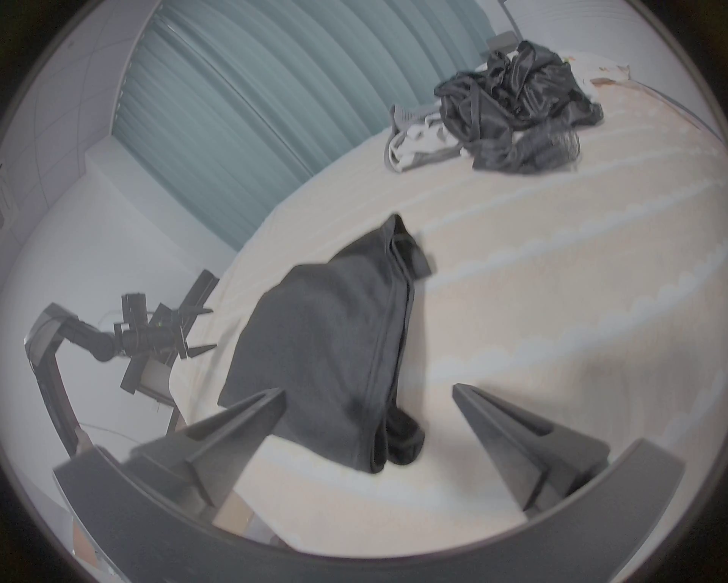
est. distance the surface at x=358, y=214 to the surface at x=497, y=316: 11.4 in
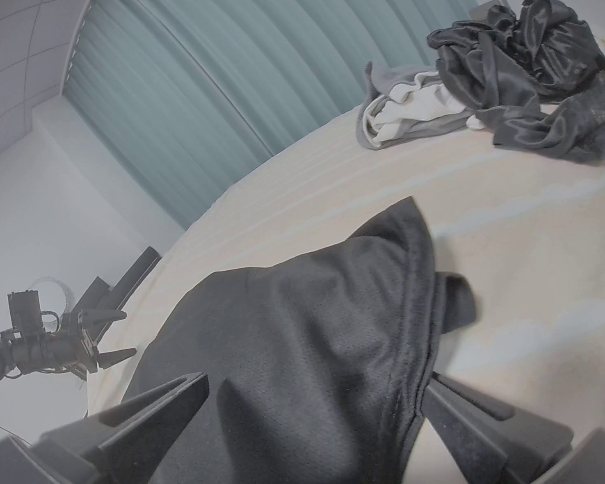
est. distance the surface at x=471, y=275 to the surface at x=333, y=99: 57.4 in
